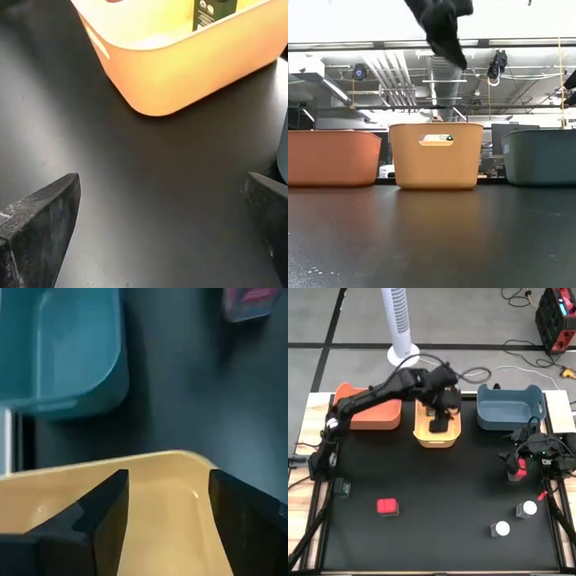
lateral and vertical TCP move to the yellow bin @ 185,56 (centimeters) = 2.9 right, then 4.5 up
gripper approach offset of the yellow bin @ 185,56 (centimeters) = 16.4
